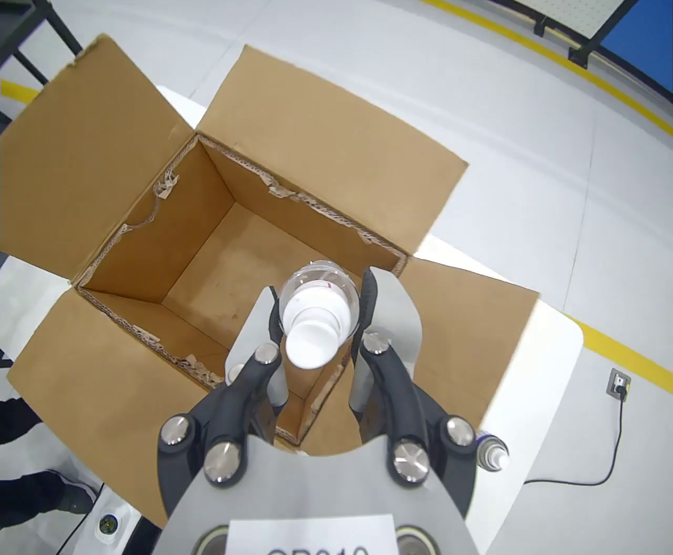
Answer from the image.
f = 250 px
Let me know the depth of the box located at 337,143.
It's about 0.285 metres away.
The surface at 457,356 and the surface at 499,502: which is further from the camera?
The surface at 499,502 is farther.
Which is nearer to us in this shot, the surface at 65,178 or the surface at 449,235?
The surface at 65,178 is closest.
